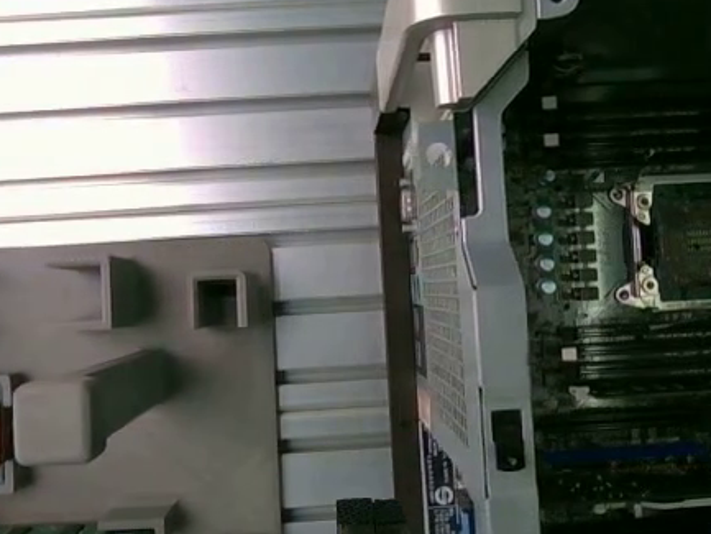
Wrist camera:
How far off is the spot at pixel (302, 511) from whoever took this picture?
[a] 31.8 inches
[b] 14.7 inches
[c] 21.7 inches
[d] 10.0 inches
[b] 14.7 inches
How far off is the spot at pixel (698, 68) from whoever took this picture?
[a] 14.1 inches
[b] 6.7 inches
[a] 14.1 inches
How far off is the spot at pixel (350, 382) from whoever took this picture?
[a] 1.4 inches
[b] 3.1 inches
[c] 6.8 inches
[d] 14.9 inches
[d] 14.9 inches
